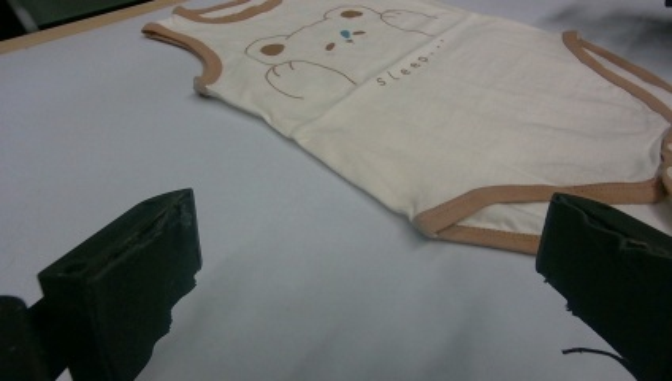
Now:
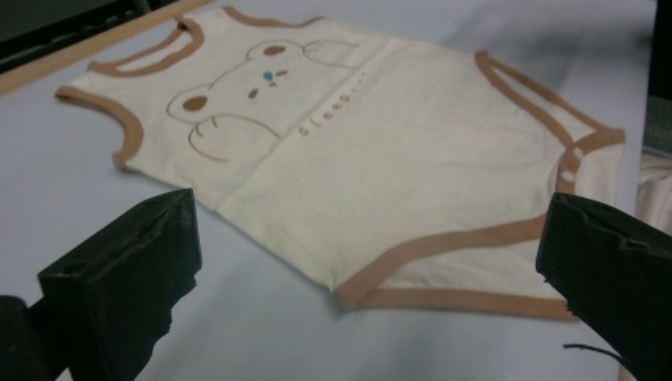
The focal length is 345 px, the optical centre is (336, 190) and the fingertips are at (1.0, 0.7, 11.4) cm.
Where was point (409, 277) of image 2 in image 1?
[494, 218]
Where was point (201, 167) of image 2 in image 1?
[277, 100]
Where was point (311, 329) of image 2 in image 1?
[388, 250]
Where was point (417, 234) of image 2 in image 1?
[501, 181]
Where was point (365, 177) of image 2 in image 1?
[445, 126]
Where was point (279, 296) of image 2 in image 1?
[355, 216]
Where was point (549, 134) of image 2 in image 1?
[649, 110]
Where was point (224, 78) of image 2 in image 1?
[301, 32]
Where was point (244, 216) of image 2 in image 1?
[320, 144]
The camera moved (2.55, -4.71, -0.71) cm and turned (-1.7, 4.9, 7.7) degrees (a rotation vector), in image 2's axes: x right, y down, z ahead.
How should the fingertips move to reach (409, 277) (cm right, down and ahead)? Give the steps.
Same point in image 1: (494, 218)
Lens distortion: small
With the camera's turn undone = (494, 218) rotated by (1.7, -4.9, -7.7) degrees = (461, 188)
Parallax in y = 188 - 277 = -89 px
Pixels from centre = 188 - 190 = -2 px
Depth = (focal length * move down - pixels from centre * move ahead) / parallax = (345 * (-4.71) - (-2) * (-0.71)) / (-89) = (-1624.95 - 1.42) / (-89) = -1626.37 / (-89) = 18.3 cm
Right of the camera = (x - centre x) * depth / focal length = (409 - 336) * 18.3 / 345 = 3.9 cm
Down from the camera = (y - centre y) * depth / focal length = (277 - 190) * 18.3 / 345 = 4.6 cm
From the fingertips = (right, down, depth) - fingertips = (3.9, 4.6, 18.3) - (1.0, 0.7, 11.4) = (2.9, 3.9, 6.9) cm
Would the fingertips close on that exact spot? no
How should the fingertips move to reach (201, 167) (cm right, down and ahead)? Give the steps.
Same point in image 1: (277, 100)
Lens distortion: small
With the camera's turn undone = (277, 100) rotated by (1.7, -4.9, -7.7) degrees = (233, 98)
Parallax in y = 98 - 167 = -69 px
Pixels from centre = 98 - 190 = -92 px
Depth = (focal length * move down - pixels from centre * move ahead) / parallax = (345 * (-4.71) - (-92) * (-0.71)) / (-69) = (-1624.95 - 65.32) / (-69) = -1690.27 / (-69) = 24.5 cm
Right of the camera = (x - centre x) * depth / focal length = (201 - 336) * 24.5 / 345 = -9.6 cm
Down from the camera = (y - centre y) * depth / focal length = (167 - 190) * 24.5 / 345 = -1.6 cm
From the fingertips = (right, down, depth) - fingertips = (-9.6, -1.6, 24.5) - (1.0, 0.7, 11.4) = (-10.6, -2.3, 13.1) cm
Would the fingertips close on that exact spot? no
